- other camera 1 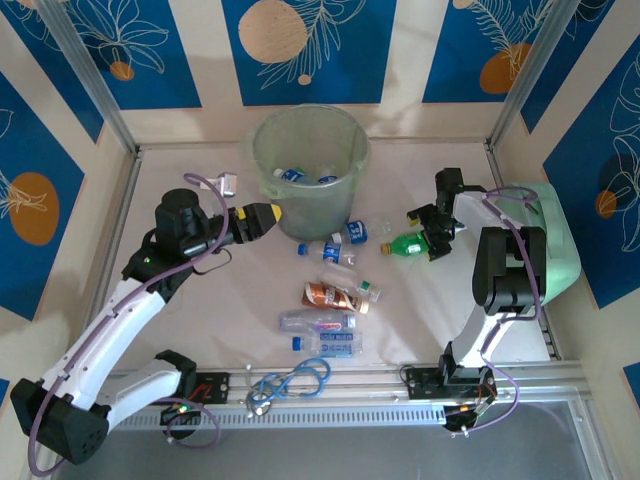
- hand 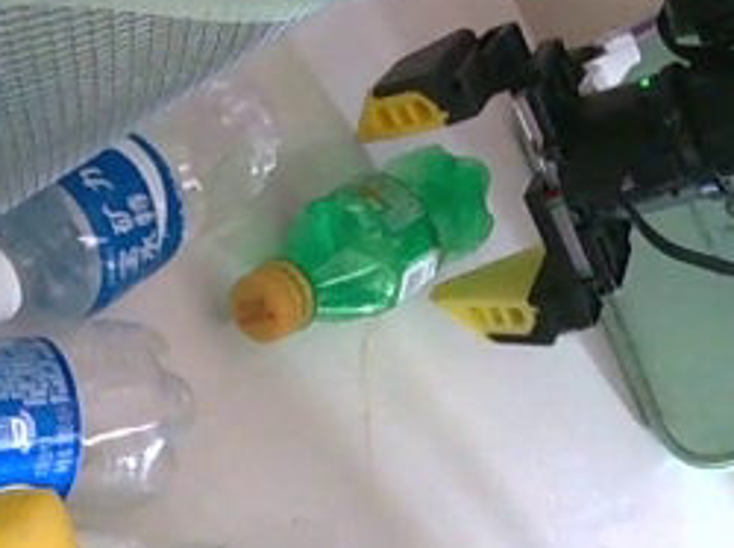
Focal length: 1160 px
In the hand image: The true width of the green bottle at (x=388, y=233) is 5.6 cm.
